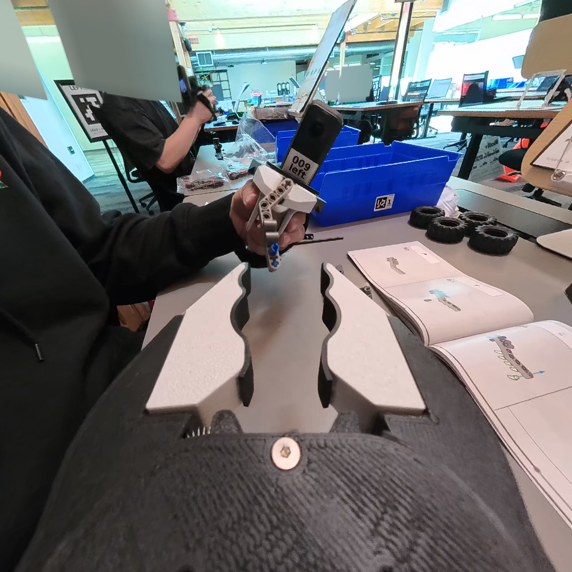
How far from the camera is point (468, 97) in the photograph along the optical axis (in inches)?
137.41

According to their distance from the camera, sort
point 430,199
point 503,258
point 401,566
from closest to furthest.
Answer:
point 401,566
point 503,258
point 430,199

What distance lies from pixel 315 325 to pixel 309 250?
0.562ft

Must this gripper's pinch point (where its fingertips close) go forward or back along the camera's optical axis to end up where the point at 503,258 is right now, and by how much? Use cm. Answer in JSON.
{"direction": "forward", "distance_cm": 20.1}

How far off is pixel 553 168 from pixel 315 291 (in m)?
0.36

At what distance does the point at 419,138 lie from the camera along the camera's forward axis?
15.044 ft

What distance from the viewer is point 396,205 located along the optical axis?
49.0 centimetres

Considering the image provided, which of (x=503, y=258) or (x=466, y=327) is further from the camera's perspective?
(x=503, y=258)

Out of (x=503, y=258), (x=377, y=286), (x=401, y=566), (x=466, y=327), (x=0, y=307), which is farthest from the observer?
(x=503, y=258)

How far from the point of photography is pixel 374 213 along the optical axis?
1.610 ft

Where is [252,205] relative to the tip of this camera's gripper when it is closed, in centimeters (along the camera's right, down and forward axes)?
(-3.2, -6.3, 7.6)

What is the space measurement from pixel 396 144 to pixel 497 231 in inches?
13.99

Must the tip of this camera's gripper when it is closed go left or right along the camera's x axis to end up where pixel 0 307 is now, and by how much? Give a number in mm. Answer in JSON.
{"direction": "left", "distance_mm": 226}

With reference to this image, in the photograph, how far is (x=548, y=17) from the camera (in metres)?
1.23

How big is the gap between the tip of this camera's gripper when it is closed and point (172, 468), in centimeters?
11.9

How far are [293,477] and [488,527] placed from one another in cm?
3.3

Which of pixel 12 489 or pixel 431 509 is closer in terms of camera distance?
pixel 431 509

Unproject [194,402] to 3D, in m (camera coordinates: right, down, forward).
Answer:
(-0.024, 0.030, 0.063)

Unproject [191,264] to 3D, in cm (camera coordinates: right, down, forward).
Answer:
(-13.5, -3.1, 34.3)

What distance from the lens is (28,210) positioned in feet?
0.75

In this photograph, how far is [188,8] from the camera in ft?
14.59

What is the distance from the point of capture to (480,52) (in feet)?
13.82

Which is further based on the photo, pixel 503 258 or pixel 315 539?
pixel 503 258

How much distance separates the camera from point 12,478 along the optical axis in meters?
0.17

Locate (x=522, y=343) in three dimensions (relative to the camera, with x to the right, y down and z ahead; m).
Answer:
(0.211, 0.052, 0.215)

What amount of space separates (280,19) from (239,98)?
263.2 centimetres

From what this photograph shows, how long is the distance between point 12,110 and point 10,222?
63.9 centimetres
